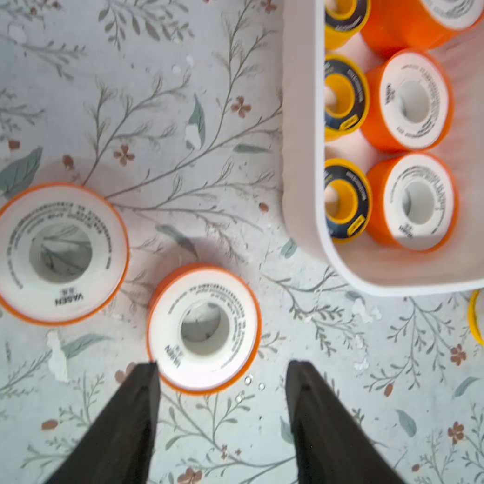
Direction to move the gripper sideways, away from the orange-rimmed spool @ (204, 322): right.
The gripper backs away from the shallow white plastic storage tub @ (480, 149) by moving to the left.
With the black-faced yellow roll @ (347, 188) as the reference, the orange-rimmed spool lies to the left in the picture.
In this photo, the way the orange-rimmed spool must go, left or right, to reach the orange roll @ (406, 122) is right.
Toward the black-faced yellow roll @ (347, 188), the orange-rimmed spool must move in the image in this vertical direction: up.
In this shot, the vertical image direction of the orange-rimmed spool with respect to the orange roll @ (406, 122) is down.
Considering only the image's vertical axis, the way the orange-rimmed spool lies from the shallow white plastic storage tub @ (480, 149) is down.
